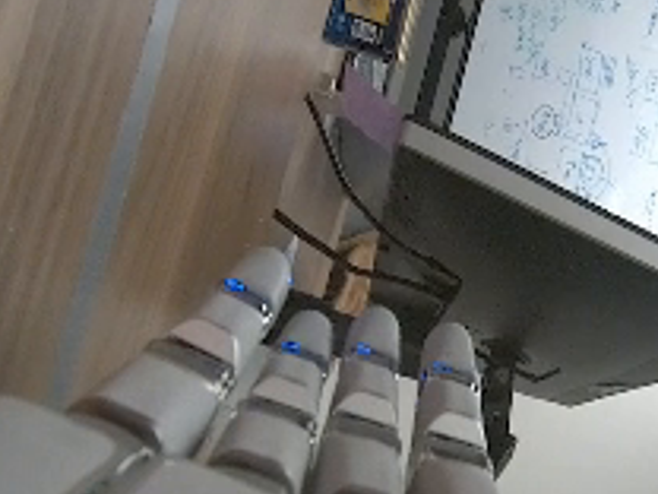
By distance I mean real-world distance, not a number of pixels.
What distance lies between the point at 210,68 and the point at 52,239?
0.132m

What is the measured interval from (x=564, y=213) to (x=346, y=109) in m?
0.202

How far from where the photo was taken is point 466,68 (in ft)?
6.890

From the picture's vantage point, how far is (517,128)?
2061mm

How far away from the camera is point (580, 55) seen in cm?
207.1

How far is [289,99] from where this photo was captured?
0.529 meters

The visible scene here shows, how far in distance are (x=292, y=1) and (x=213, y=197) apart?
0.139 metres

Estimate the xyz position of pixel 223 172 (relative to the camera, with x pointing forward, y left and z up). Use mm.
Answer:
(412, 51, 35)

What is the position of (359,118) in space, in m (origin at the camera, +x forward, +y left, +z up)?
(0.603, -0.031, 0.096)

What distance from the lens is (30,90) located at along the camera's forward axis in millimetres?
221

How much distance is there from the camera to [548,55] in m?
2.079

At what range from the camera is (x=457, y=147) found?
21.21 inches

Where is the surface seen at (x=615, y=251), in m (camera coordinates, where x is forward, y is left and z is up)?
(0.524, -0.228, -0.001)

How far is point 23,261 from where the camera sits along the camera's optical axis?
23.7 centimetres

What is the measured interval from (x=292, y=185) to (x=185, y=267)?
0.785 feet

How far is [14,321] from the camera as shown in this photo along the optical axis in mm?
239

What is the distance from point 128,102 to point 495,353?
0.643m

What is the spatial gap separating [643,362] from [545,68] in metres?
1.568
